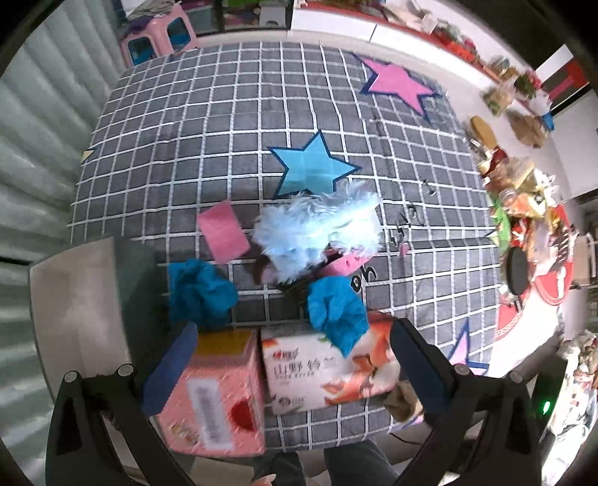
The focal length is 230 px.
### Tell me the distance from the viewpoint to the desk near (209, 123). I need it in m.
Approx. 0.301 m.

